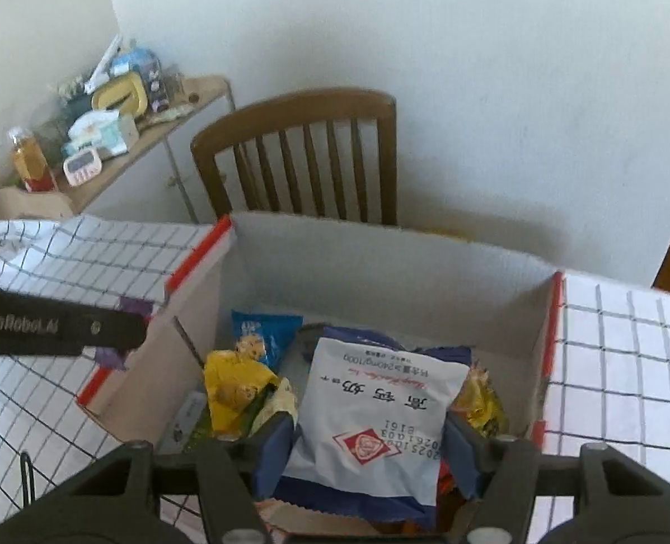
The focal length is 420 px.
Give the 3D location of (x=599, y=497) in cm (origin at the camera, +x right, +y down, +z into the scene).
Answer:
(4.7, 3.9, 5.5)

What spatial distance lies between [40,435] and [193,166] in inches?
30.45

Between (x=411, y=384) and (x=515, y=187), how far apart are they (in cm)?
104.7

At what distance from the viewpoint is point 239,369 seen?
0.281 m

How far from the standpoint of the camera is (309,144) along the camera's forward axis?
0.945m

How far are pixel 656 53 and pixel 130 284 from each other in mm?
1132

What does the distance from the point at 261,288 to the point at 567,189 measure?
3.073 feet

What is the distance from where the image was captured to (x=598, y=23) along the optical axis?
26.33 inches

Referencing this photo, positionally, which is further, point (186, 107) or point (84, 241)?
point (186, 107)

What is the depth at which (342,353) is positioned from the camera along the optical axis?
0.151 metres

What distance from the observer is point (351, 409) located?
5.39 inches

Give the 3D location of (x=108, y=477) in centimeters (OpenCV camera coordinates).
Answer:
(-5.0, 4.2, 7.2)

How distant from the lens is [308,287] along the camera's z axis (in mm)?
380

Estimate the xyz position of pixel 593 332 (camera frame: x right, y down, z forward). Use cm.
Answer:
(24.4, 5.2, 33.8)

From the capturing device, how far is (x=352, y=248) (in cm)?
33.4

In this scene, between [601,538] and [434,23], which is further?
[434,23]

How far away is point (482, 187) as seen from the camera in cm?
107.9

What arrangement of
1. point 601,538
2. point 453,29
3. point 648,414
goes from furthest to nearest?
point 453,29
point 648,414
point 601,538

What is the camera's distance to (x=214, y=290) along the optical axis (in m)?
0.356

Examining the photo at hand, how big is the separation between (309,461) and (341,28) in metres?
1.017

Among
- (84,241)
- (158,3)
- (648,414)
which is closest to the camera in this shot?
(648,414)

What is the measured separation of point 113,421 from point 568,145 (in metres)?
1.077

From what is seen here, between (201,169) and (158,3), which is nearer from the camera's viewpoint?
(201,169)
